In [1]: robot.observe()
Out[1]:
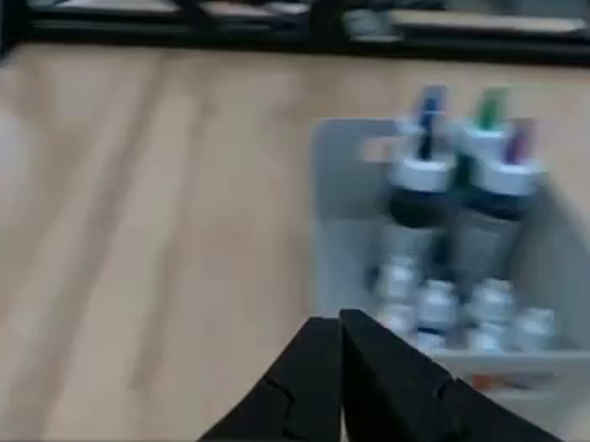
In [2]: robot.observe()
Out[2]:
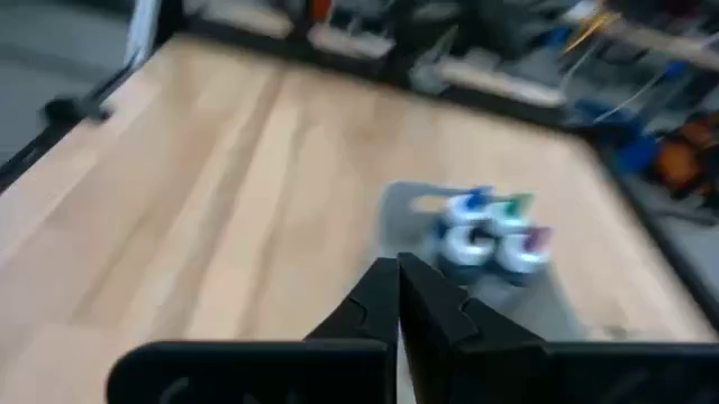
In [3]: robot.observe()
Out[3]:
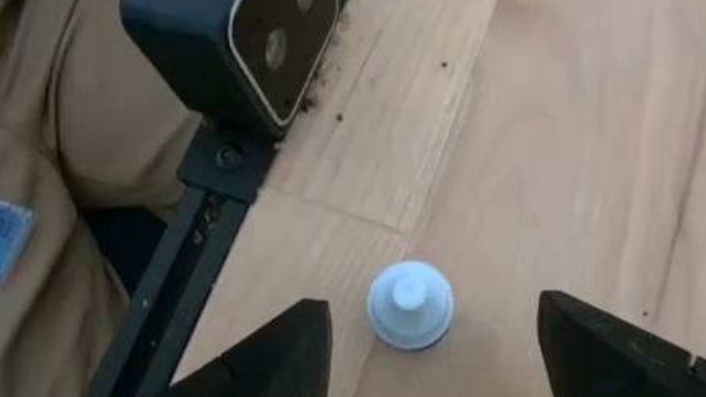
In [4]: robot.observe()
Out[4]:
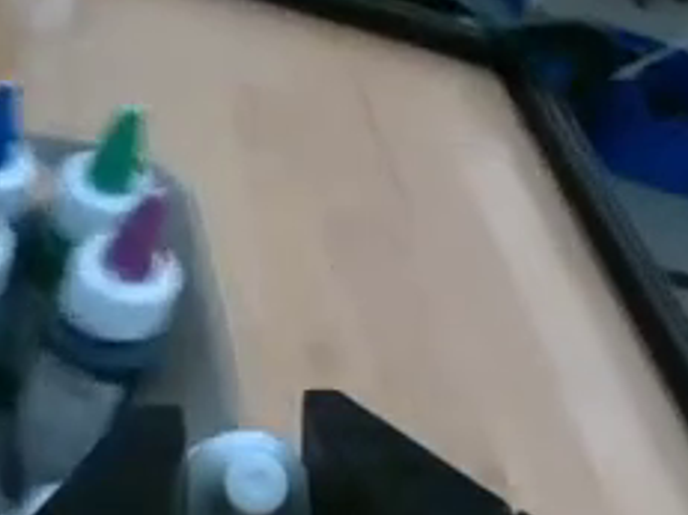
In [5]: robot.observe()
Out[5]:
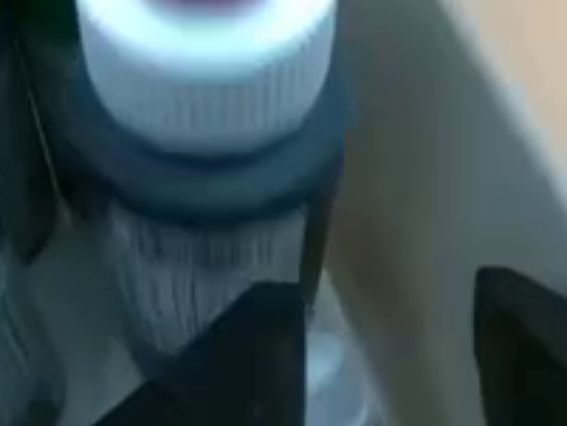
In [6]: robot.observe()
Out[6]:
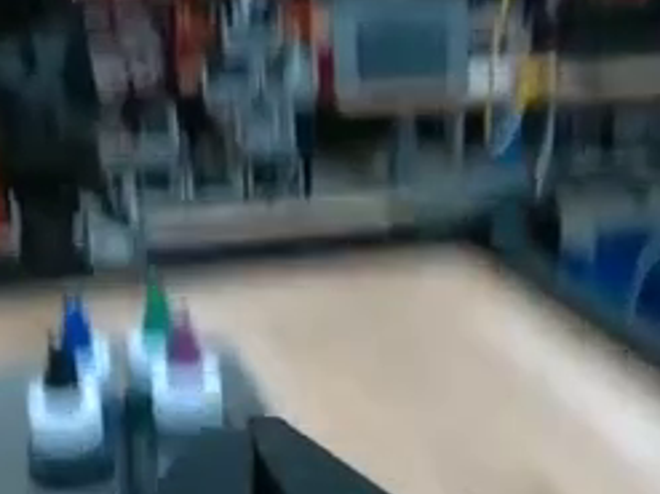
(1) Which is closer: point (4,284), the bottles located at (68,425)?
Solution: bottles located at (68,425)
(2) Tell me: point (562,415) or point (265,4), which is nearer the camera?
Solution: point (562,415)
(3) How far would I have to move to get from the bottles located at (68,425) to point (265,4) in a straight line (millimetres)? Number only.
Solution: 2084
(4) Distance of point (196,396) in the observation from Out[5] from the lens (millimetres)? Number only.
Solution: 74
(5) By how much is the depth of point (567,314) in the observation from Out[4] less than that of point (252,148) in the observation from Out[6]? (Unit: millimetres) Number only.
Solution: 1836
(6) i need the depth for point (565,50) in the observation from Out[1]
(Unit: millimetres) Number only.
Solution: 676
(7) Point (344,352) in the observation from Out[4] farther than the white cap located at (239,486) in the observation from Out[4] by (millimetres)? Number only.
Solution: 325
